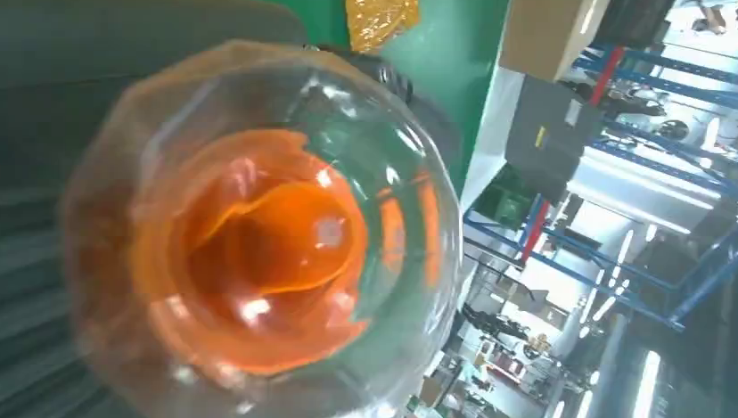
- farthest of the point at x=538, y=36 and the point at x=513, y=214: point at x=513, y=214
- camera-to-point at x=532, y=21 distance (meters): 0.668
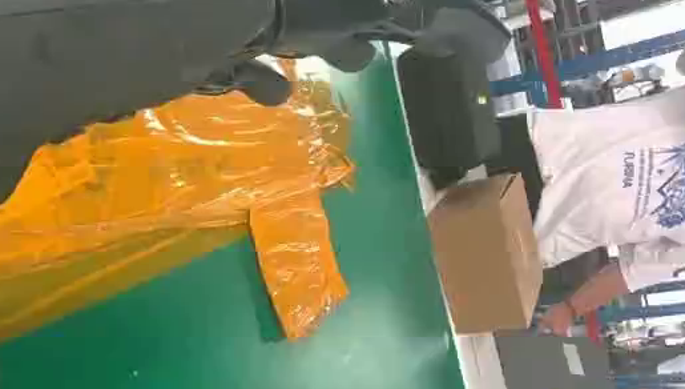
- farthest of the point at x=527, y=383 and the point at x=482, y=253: point at x=527, y=383
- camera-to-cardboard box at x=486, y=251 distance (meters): 0.851
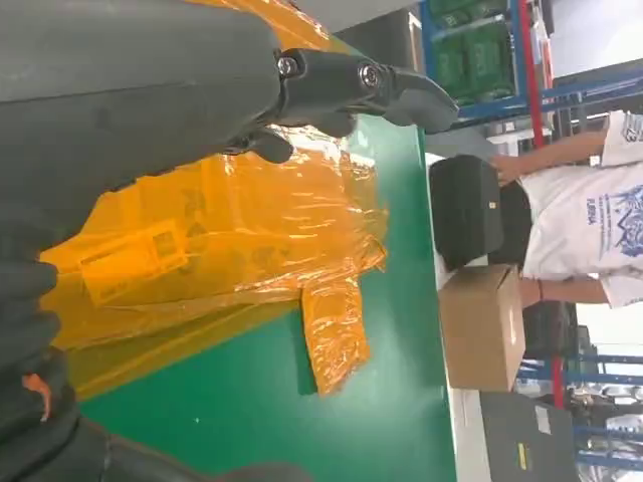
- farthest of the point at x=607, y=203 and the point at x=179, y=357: point at x=607, y=203
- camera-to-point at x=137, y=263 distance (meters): 0.301
